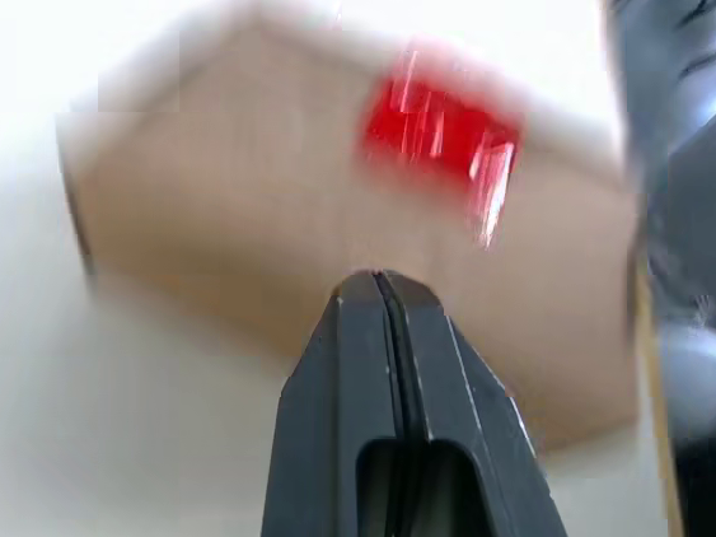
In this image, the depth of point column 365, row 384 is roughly 2.4 inches.
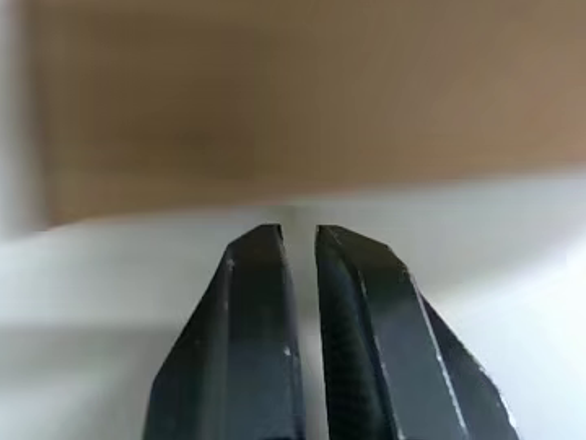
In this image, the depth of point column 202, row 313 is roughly 2.8 inches.
